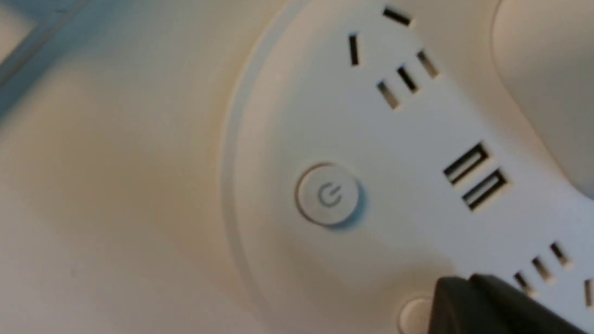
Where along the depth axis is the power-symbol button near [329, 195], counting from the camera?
Close to 11.9 centimetres.
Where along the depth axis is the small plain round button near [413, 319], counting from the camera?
Close to 12.4 centimetres.
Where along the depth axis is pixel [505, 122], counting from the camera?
Close to 12.8 centimetres.
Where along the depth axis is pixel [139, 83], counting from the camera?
Close to 14.3 centimetres.
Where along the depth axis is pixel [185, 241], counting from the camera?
Close to 14.6 centimetres.
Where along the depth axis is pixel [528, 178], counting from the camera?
Close to 12.9 centimetres.
